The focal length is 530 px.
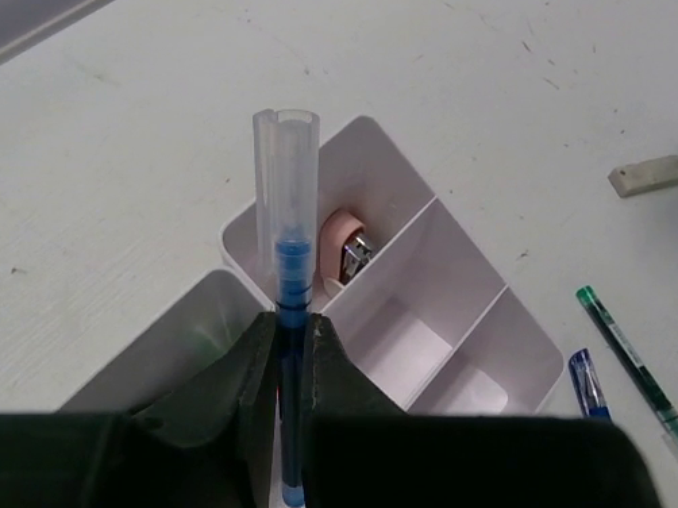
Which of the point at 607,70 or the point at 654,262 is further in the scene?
the point at 607,70

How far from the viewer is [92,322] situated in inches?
12.66

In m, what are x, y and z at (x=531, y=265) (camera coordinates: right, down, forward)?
(0.131, 0.008, 0.368)

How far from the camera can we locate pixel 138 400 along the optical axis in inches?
8.32

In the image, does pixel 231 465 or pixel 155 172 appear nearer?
pixel 231 465

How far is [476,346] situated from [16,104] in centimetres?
37.9

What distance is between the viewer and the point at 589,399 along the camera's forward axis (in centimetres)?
32.1

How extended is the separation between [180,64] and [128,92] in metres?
0.049

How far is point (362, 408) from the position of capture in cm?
8.2

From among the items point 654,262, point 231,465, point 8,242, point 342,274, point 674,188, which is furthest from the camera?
point 674,188

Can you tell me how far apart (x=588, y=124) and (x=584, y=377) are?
212mm

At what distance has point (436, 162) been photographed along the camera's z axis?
402 mm

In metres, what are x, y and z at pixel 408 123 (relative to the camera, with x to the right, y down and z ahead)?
(0.054, -0.101, 0.418)

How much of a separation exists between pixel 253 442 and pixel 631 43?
52.9 cm

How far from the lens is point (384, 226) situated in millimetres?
297

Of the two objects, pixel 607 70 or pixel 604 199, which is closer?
pixel 604 199

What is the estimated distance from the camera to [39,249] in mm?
342

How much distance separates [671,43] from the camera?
19.16 inches

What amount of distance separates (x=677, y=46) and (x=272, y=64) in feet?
1.177

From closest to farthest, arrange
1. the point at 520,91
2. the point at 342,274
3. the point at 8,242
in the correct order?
the point at 342,274 → the point at 8,242 → the point at 520,91

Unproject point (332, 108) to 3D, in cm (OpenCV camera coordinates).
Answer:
(-0.5, -11.4, 42.0)

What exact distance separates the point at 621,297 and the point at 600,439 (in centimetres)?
37.1

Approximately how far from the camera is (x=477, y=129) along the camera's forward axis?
42.1 centimetres
